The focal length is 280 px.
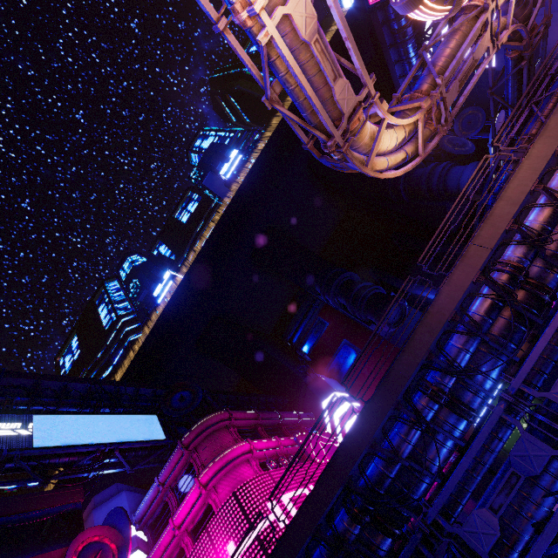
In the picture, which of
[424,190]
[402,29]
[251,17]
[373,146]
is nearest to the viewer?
[251,17]

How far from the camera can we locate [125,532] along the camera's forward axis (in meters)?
22.5

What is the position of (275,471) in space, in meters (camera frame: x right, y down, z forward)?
(-0.38, 18.68, 27.11)

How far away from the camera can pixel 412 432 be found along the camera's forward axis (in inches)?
376

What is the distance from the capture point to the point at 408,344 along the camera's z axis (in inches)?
377

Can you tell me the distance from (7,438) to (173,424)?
17.0 metres

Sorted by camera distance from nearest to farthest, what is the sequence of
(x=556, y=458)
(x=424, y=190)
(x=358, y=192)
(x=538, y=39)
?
(x=556, y=458), (x=538, y=39), (x=424, y=190), (x=358, y=192)

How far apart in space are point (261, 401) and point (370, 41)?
82.0 m

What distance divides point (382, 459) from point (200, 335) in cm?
6120

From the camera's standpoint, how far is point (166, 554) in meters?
26.9

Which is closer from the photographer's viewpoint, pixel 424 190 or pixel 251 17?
pixel 251 17

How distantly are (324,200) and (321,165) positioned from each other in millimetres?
10447

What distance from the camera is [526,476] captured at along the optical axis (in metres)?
8.23

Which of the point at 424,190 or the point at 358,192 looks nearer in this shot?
the point at 424,190

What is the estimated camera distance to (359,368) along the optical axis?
56375 mm

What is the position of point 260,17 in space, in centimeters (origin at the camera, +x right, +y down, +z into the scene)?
(-47, -657, 702)

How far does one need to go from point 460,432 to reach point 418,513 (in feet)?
10.7

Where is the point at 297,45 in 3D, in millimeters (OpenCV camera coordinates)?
(576, -7164, 8570)

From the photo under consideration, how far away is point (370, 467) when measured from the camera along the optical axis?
9.93 meters

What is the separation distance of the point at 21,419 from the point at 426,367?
113 ft

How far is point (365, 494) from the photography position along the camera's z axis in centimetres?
930

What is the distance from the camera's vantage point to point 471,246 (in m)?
9.52

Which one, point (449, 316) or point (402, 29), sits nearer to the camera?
point (449, 316)
